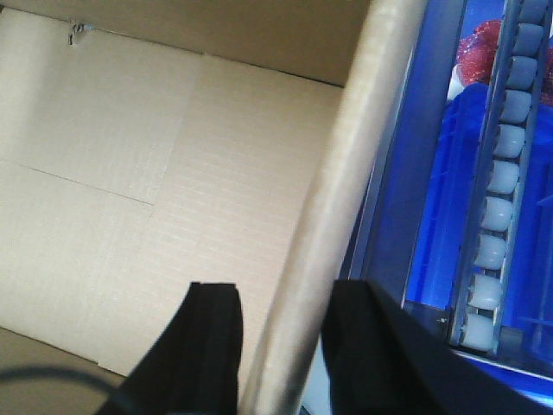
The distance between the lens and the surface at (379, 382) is 3.1 inches.
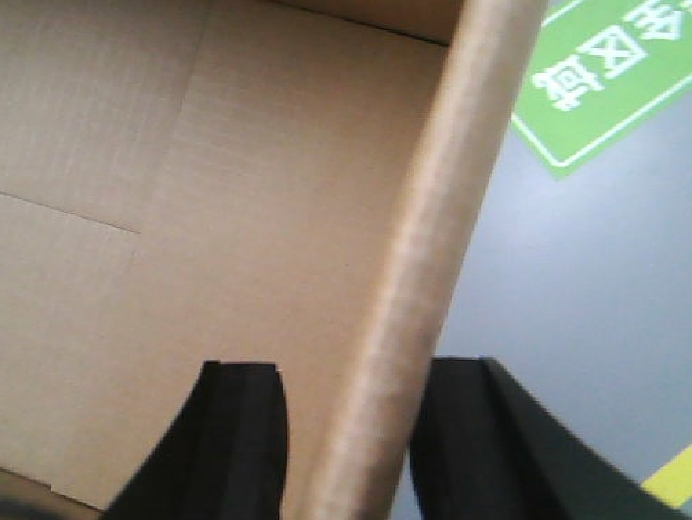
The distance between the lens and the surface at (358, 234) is 12.3 inches.
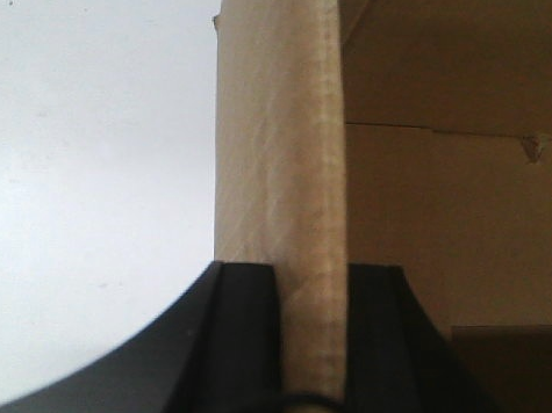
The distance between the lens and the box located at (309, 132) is 3.7 inches.
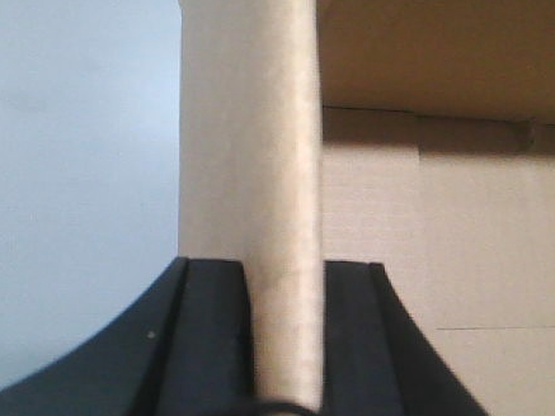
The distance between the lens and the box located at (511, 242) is 14.4 inches.
